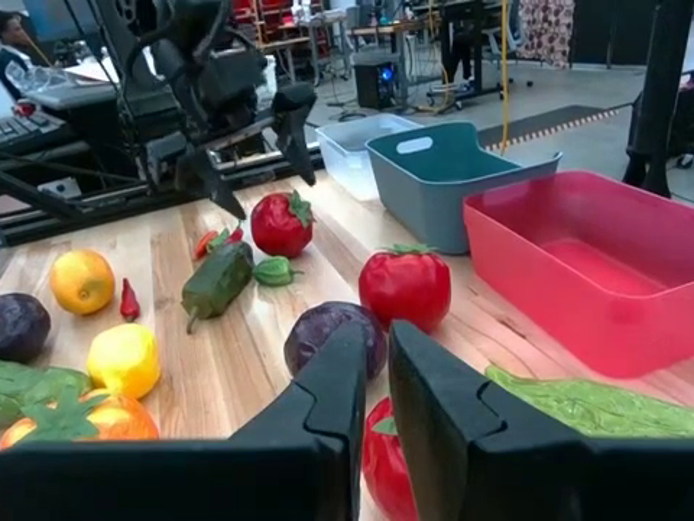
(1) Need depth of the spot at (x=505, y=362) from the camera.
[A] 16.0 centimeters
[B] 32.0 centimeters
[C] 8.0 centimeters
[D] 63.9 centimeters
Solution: B
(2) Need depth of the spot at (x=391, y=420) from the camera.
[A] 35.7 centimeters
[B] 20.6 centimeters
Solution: B
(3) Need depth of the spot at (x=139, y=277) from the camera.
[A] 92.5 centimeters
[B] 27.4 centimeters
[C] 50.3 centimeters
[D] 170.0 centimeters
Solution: C
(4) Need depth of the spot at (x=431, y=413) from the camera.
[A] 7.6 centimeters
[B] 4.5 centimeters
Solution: A
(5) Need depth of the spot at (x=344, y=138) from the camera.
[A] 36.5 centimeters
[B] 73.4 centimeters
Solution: B
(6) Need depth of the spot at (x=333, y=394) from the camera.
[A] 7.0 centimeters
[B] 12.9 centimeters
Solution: A
